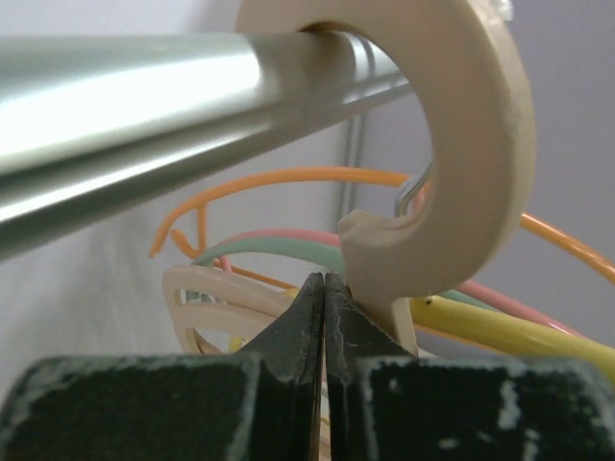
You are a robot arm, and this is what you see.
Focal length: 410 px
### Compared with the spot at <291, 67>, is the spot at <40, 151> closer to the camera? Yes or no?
Yes

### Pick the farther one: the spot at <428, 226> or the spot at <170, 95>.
spot at <428, 226>

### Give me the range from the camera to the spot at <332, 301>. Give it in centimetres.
11.2

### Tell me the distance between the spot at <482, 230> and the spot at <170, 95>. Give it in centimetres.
6.2

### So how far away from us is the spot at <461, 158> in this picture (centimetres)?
7.7

